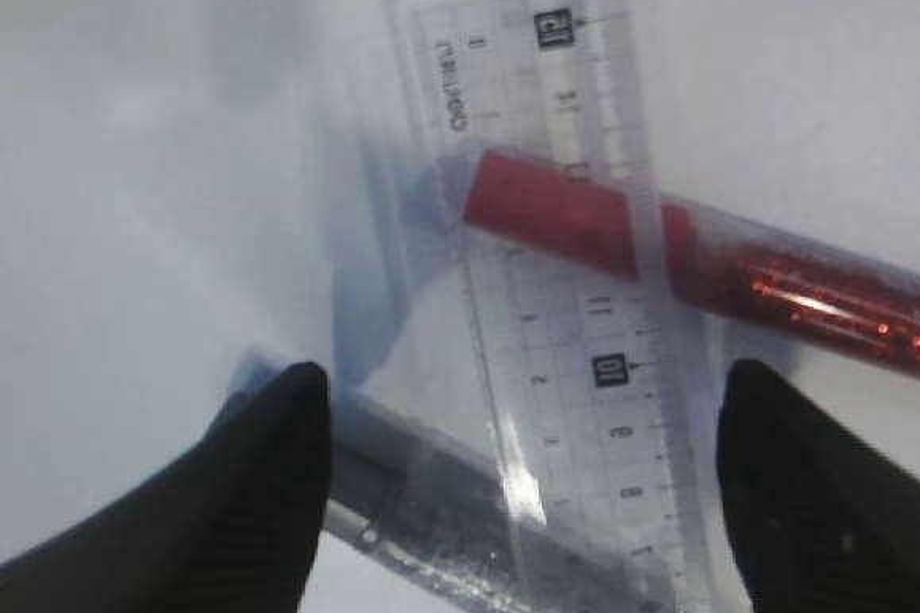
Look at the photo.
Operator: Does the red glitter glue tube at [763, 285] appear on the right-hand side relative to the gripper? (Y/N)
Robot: Y
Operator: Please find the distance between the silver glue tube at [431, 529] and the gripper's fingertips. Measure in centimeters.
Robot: 2.7 centimeters
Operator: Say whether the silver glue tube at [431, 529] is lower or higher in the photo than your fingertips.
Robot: lower
